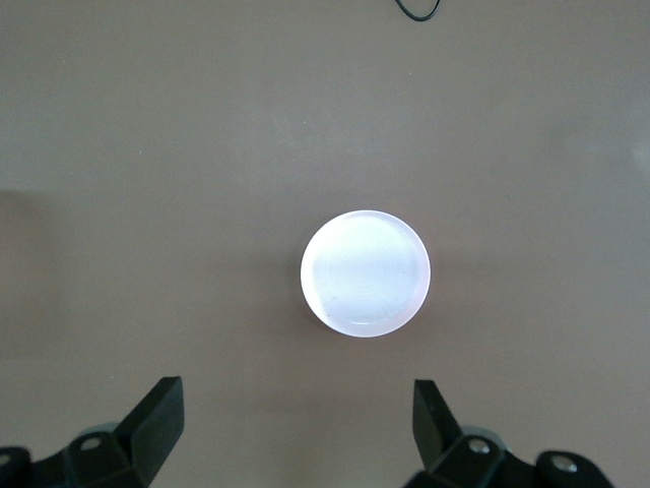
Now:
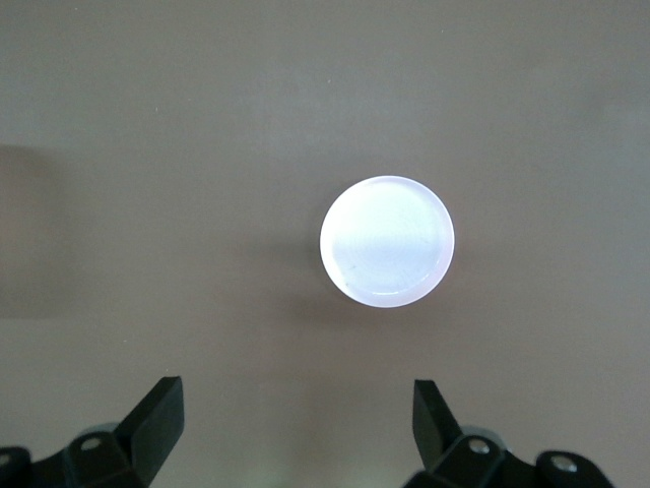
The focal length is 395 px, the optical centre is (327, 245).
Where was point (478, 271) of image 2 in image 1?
[456, 298]
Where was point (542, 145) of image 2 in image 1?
[510, 176]
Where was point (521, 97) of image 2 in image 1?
[487, 131]
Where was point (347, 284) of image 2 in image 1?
[329, 315]
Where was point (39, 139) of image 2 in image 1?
[27, 183]
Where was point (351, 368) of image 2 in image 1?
[336, 397]
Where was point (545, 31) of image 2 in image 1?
[506, 70]
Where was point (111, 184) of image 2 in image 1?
[97, 224]
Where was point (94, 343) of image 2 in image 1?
[82, 380]
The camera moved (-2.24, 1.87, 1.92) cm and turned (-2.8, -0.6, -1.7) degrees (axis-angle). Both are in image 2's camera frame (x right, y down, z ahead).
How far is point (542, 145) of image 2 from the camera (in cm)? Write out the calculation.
Match in image 1: (510, 176)
Lens distortion: small
Corrected for the turn = (510, 176) rotated by (2.8, 0.6, 1.7) degrees = (519, 161)
Shift in x = 519 - 542 = -23 px
Pixels from centre = 519 - 327 = 192 px
Depth = (focal length * move right - pixels from centre * move ahead) / shift = (395 * (-2.24) - 192 * 1.92) / (-23) = (-884.8 - 368.64) / (-23) = -1253.44 / (-23) = 54.5 cm
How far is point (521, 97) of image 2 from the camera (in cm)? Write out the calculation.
Match in image 1: (487, 131)
Lens distortion: small
Corrected for the turn = (487, 131) rotated by (2.8, 0.6, 1.7) degrees = (498, 114)
Shift in x = 498 - 521 = -23 px
Pixels from centre = 498 - 327 = 171 px
Depth = (focal length * move right - pixels from centre * move ahead) / shift = (395 * (-2.24) - 171 * 1.92) / (-23) = (-884.8 - 328.32) / (-23) = -1213.12 / (-23) = 52.7 cm
